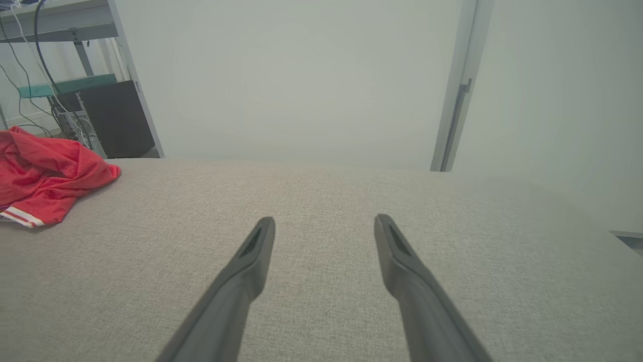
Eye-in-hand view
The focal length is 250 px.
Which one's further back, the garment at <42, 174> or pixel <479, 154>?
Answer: Pixel <479, 154>
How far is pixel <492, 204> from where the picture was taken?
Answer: About 35.9 cm
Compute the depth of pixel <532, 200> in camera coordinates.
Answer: About 37.6 cm
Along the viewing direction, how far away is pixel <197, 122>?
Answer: About 85.1 cm
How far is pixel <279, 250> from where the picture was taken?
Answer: About 27.2 cm
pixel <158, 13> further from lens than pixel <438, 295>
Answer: Yes
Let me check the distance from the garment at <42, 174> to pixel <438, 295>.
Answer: About 54.3 cm
